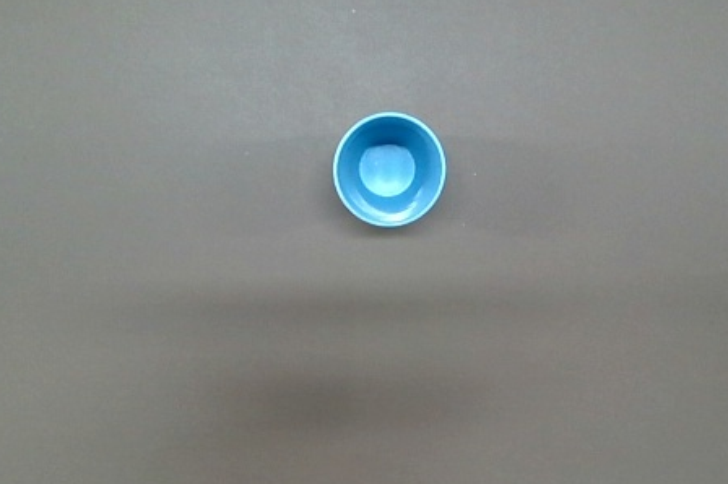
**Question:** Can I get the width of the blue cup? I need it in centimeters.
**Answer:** 8.8 cm

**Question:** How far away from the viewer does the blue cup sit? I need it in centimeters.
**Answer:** 53.1 cm

